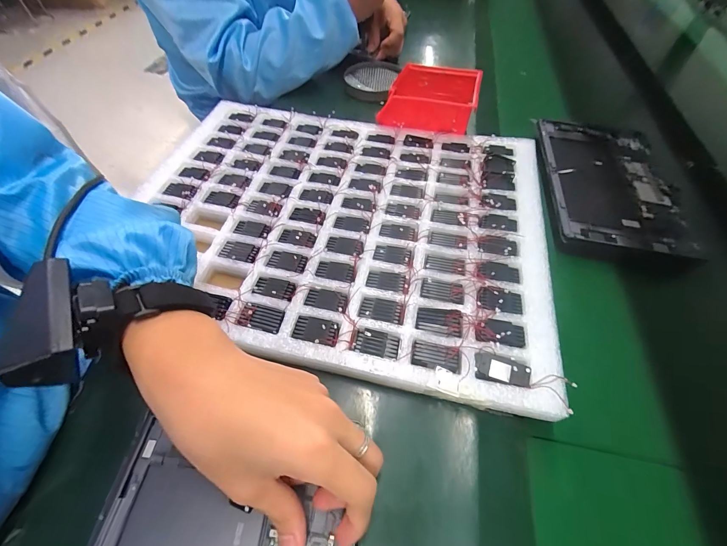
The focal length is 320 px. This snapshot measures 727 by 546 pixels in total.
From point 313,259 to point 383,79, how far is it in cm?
51.3

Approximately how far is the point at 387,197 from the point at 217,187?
0.213m

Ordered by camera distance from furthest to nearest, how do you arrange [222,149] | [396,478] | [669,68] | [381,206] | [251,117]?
[669,68] → [251,117] → [222,149] → [381,206] → [396,478]

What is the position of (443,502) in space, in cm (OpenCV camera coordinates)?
(6.1, 17.5, 24.0)

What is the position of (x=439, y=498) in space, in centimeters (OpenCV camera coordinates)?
(5.8, 17.2, 24.1)

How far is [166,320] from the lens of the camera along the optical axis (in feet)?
0.665

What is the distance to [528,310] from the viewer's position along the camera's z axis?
11.65 inches

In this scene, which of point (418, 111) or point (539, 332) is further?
point (418, 111)

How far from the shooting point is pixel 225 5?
512 mm

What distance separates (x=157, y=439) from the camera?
24.0 cm

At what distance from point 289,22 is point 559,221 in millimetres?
541

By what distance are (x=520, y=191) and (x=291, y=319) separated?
0.312m

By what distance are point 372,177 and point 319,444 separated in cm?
33.1

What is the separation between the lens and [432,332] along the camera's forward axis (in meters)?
0.287

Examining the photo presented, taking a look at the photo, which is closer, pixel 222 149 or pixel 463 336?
pixel 463 336

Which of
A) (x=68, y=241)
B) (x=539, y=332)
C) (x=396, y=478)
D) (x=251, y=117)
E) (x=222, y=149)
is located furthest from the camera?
(x=251, y=117)

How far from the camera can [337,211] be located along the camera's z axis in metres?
0.376

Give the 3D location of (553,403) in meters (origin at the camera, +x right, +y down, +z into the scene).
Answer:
(0.146, 0.101, 0.242)

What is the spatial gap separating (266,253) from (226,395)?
184 mm

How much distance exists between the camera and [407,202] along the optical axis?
1.268 feet

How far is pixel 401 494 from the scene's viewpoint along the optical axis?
245 mm

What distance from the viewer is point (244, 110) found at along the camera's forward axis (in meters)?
0.501

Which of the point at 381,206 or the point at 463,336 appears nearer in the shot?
the point at 463,336
